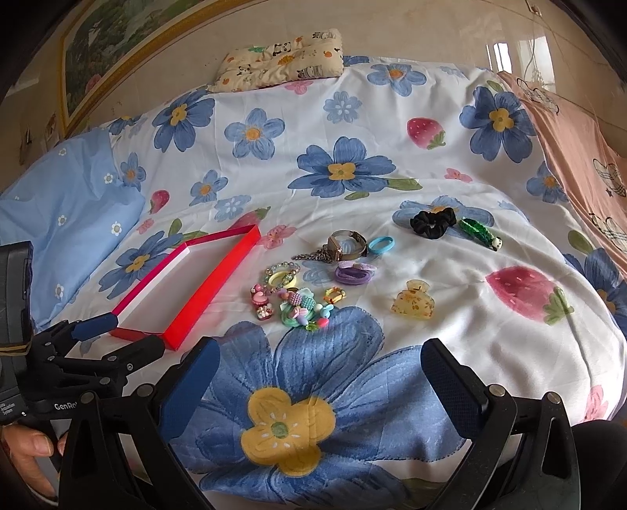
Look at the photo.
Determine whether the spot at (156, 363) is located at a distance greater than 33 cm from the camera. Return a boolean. false
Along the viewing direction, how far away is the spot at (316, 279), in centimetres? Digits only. 31.7
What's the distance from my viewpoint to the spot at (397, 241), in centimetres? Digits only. 34.1
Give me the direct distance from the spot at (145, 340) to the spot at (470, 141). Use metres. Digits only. 0.814
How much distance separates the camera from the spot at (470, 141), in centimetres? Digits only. 53.0
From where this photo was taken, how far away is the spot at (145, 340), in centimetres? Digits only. 13.5
